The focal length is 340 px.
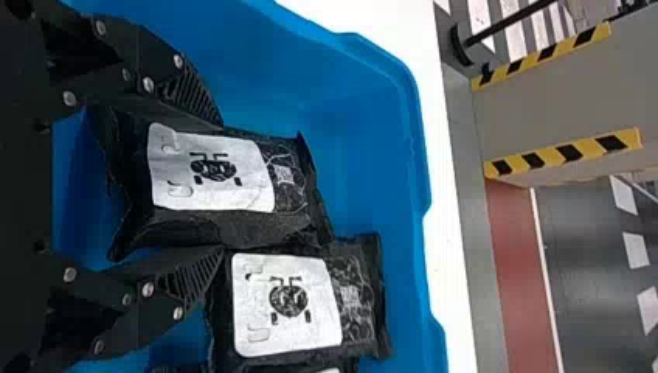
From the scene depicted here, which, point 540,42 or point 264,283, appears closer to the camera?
point 264,283

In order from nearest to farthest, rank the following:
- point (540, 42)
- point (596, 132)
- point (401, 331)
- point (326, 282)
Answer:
point (326, 282), point (401, 331), point (596, 132), point (540, 42)

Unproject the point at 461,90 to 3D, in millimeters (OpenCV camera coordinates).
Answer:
(860, -635, 2267)

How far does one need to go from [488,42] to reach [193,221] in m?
3.23

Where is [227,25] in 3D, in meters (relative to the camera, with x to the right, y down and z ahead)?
(-0.064, -0.095, 0.200)

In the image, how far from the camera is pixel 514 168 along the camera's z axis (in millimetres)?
2129

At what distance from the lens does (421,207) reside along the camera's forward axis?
261 millimetres

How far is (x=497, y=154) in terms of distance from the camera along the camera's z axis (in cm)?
218.1

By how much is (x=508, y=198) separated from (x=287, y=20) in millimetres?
2588

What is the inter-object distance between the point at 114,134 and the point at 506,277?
2.46 metres

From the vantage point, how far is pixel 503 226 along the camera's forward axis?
2317 millimetres

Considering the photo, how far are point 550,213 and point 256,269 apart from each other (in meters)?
3.51

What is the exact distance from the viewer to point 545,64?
2.04 m

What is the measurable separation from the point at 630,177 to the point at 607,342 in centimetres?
485.0

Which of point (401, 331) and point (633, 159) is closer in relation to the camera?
point (401, 331)

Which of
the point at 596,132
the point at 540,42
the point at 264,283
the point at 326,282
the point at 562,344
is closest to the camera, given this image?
the point at 264,283

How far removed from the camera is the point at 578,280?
3.24 meters

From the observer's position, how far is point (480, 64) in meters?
2.60

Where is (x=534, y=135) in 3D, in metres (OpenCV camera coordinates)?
(1.211, -0.296, 2.023)

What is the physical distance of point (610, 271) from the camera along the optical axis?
4.17 m

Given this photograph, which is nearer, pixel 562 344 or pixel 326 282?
pixel 326 282

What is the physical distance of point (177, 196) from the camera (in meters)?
0.16

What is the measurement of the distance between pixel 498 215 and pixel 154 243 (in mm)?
2460
